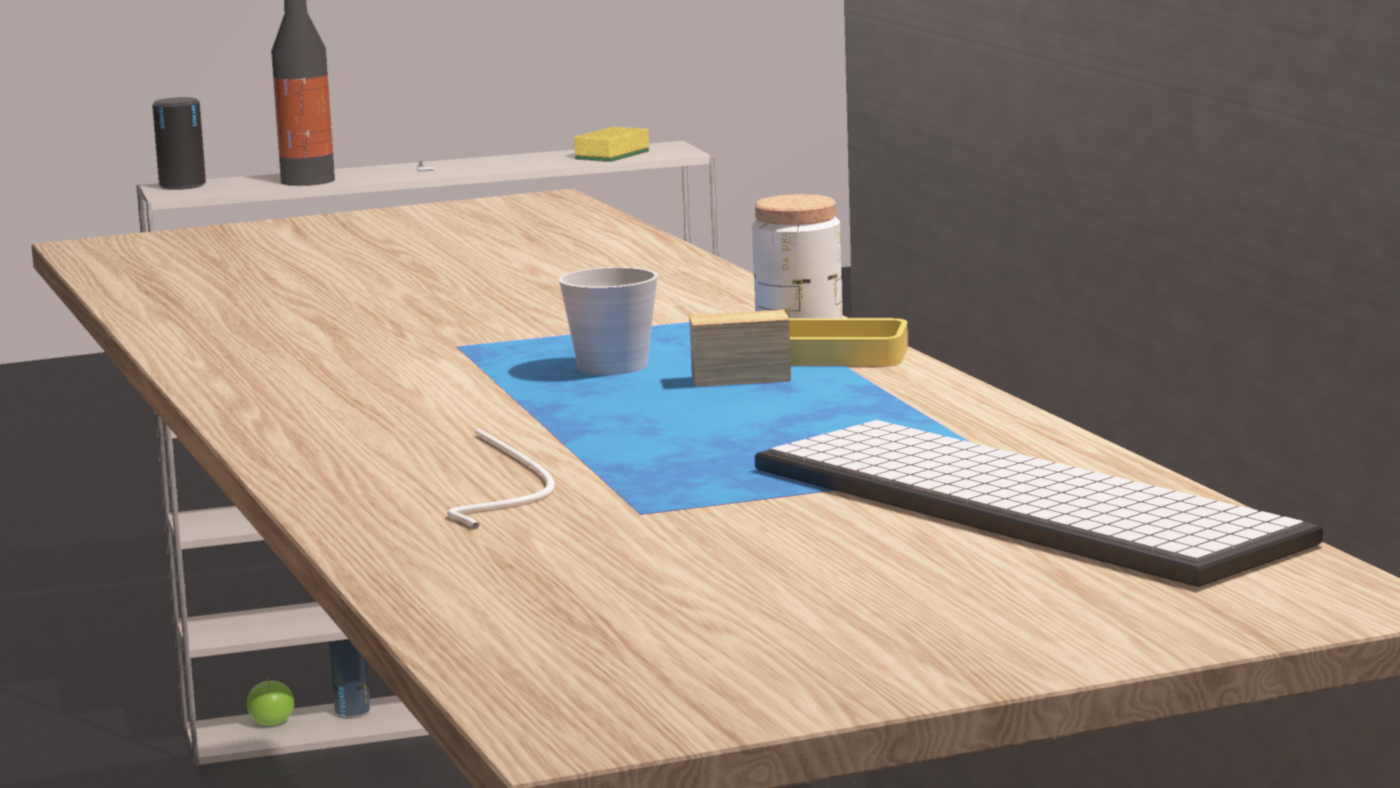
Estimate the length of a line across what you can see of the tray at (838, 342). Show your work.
Physical span: about 10.2 cm
Endpoints: (790, 342), (907, 342)
Span in pixels = 907 - 790 = 117 px
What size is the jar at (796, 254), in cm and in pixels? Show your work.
Physical span: about 11.1 cm
Endpoints: (795, 195), (798, 318)
Span in pixels = sqrt((798 - 795)^2 + (318 - 195)^2) = 123 px
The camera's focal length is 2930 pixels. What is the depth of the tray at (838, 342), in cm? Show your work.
Depth = focal length * physical span / span in pixels = 2930 * 10.2 / 117 = 255.4 cm
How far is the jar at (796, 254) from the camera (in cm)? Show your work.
Depth = focal length * physical span / span in pixels = 2930 * 11.1 / 123 = 264.4 cm
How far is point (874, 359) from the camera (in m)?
2.541
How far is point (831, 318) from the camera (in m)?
2.649
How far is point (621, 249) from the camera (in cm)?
310.2
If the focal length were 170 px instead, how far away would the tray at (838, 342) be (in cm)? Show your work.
Depth = focal length * physical span / span in pixels = 170 * 10.2 / 117 = 14.8 cm
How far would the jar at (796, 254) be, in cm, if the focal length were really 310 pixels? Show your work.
Depth = focal length * physical span / span in pixels = 310 * 11.1 / 123 = 28.0 cm
